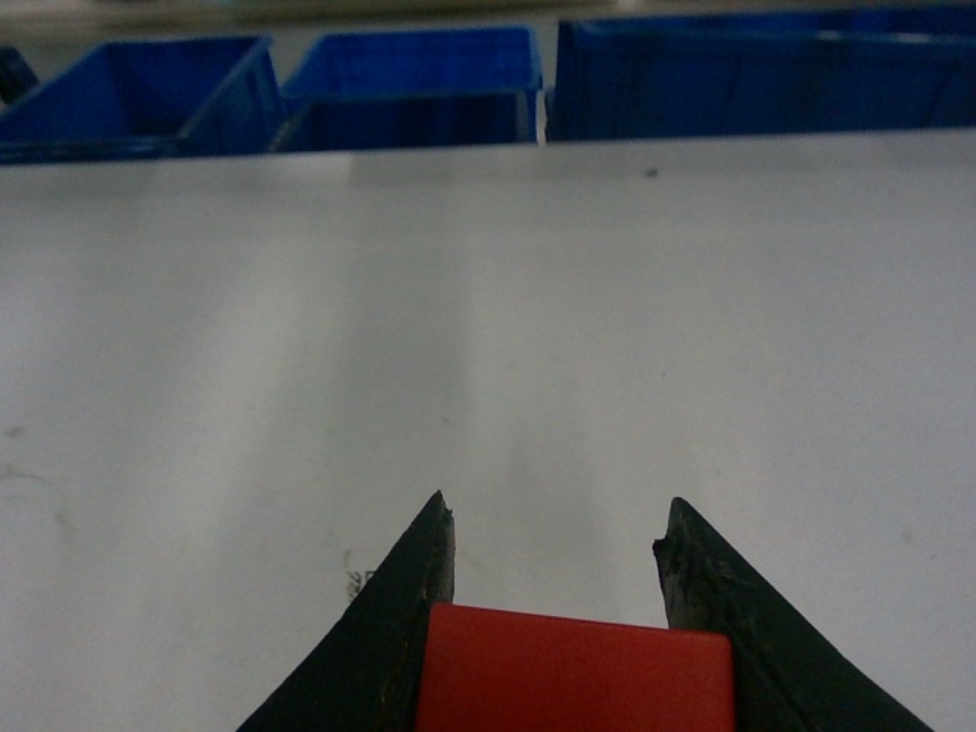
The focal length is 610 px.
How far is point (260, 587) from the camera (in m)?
0.208
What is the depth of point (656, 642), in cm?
6.7
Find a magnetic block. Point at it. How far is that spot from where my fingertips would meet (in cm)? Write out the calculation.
Where the fingertips would meet: at (553, 517), depth: about 10.1 cm
Magnetic block: at (499, 670), depth: about 6.5 cm
Forward = object depth - fingertip depth = 6.5 - 10.1 = -3.6 cm
Right of the fingertips: about -0.9 cm
Down from the fingertips: about 0.8 cm
Straight-line distance = sqrt(forward^2 + right^2 + down^2) = sqrt((-3.6)^2 + (-0.9)^2 + 0.8^2) = 3.8 cm
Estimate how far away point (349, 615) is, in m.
0.071
